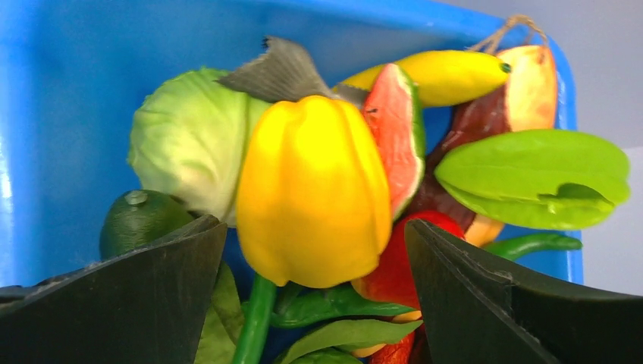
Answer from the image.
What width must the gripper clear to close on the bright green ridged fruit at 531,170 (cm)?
5.4
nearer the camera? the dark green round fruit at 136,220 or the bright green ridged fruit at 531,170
dark green round fruit
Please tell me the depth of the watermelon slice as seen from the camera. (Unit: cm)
18.7
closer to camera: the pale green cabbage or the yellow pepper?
yellow pepper
